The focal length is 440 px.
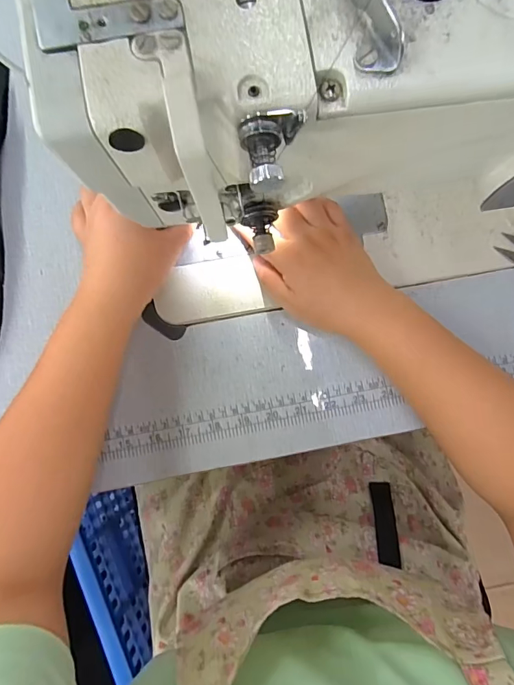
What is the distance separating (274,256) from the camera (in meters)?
0.355

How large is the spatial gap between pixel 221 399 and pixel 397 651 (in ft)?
0.707

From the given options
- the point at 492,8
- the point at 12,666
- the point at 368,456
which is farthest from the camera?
the point at 368,456

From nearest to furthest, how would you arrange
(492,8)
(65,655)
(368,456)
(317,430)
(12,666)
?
(492,8) < (12,666) < (65,655) < (317,430) < (368,456)

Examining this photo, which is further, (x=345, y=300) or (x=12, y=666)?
(x=345, y=300)

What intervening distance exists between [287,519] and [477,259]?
33.9cm

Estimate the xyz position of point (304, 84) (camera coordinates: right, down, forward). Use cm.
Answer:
(1.8, -9.8, 16.2)

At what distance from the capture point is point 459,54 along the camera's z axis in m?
0.163

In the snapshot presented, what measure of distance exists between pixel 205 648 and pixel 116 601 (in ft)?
1.081

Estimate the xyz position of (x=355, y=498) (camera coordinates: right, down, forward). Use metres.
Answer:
(0.121, 0.188, 0.523)

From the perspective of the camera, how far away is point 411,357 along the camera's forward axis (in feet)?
1.067

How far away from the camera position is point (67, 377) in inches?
12.02

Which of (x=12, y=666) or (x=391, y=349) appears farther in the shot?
(x=391, y=349)

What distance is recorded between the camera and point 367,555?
460 mm

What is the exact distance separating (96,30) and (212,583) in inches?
18.72

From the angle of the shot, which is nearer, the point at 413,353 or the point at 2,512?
the point at 2,512

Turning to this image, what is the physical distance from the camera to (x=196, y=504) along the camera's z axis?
54.9 centimetres

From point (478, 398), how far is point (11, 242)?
1.353 ft

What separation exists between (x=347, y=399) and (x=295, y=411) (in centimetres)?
4.6

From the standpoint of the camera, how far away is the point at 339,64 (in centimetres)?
16.3

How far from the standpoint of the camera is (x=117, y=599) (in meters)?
0.572

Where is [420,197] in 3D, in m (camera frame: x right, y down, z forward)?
(0.151, -0.133, 0.389)

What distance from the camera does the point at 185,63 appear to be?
16.4cm
